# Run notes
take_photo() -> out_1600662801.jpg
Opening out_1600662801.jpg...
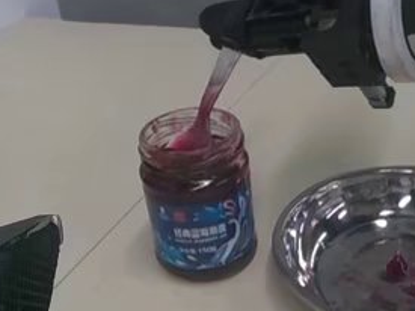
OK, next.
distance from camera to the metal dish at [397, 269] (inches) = 12
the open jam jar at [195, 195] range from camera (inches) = 11
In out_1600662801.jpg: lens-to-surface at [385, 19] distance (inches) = 10
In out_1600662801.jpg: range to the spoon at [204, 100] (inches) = 12
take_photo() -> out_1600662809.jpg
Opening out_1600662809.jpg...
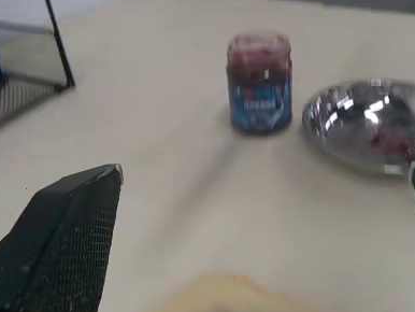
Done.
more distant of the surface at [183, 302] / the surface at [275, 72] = surface at [275, 72]
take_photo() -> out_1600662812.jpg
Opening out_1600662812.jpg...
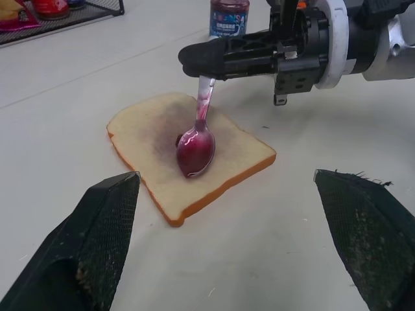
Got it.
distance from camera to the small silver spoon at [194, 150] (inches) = 7
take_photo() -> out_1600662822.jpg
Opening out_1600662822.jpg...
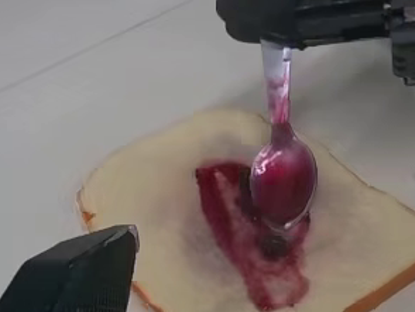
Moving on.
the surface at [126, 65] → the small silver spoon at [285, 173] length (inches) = 7
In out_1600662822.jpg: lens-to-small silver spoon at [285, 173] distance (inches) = 8
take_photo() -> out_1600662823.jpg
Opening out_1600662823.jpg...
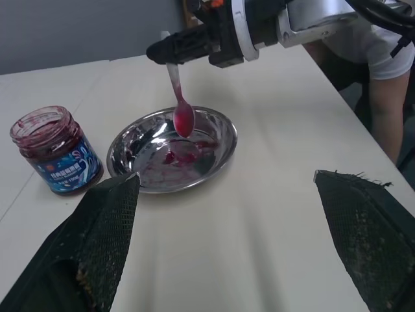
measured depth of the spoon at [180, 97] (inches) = 11
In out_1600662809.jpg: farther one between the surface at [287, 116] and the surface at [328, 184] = surface at [287, 116]
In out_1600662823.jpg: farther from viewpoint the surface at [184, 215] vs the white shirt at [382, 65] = white shirt at [382, 65]
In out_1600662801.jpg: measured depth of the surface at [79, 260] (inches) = 14
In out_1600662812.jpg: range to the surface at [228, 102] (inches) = 11
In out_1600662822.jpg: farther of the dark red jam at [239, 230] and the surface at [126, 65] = surface at [126, 65]
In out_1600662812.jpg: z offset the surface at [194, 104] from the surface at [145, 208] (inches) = 3
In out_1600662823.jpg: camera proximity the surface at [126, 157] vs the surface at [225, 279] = surface at [225, 279]
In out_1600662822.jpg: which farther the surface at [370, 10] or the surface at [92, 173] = surface at [92, 173]
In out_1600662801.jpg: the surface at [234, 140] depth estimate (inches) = 11
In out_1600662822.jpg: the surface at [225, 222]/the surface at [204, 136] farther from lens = surface at [204, 136]
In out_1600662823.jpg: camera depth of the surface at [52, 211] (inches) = 10
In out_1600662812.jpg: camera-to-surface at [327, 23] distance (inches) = 7
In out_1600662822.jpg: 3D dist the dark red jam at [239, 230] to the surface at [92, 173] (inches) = 4
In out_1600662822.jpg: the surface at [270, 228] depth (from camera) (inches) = 8
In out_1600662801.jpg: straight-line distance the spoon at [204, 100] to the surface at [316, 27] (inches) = 3
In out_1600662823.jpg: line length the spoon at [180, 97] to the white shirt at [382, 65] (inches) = 29
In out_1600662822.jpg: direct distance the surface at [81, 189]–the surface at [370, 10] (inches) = 6
